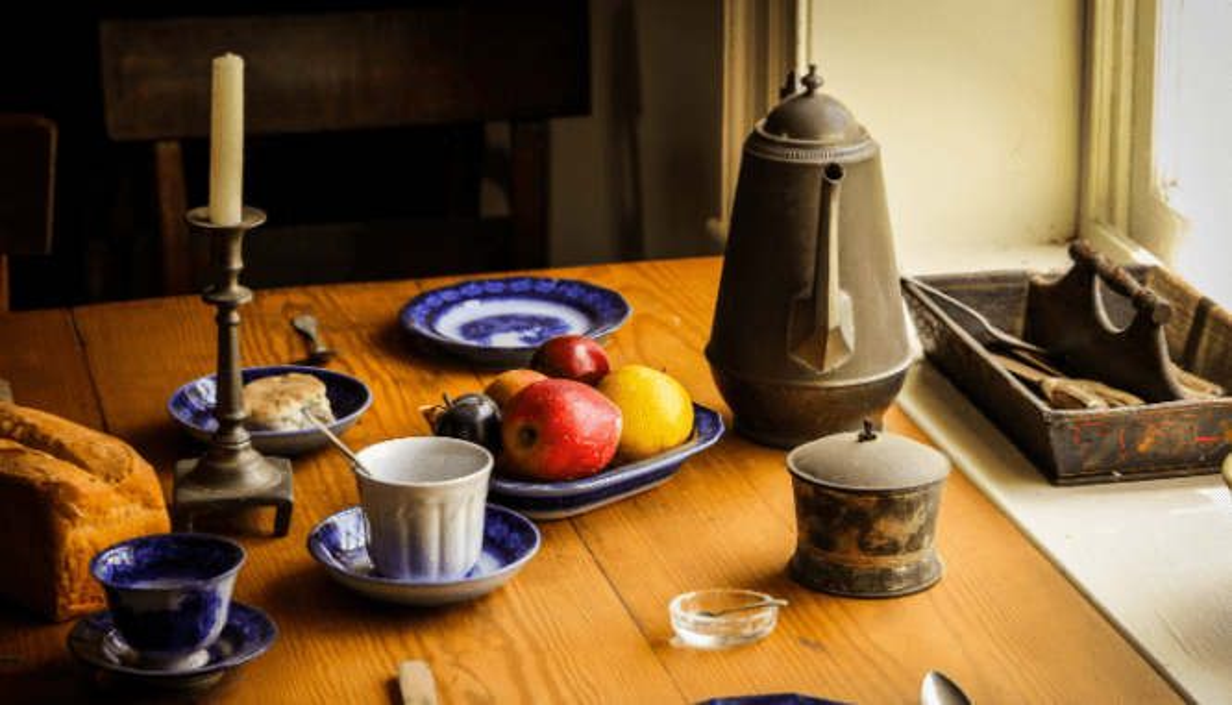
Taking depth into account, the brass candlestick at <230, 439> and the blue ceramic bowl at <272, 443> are 0.08m apart.
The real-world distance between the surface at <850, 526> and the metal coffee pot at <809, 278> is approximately 0.21m.
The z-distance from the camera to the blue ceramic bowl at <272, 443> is 1.45m.
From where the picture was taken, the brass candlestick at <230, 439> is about 1.38m away.
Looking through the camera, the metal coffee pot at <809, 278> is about 1.42m away.
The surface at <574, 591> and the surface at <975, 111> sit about 0.91m from each other.
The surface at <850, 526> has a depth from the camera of 1.27m.
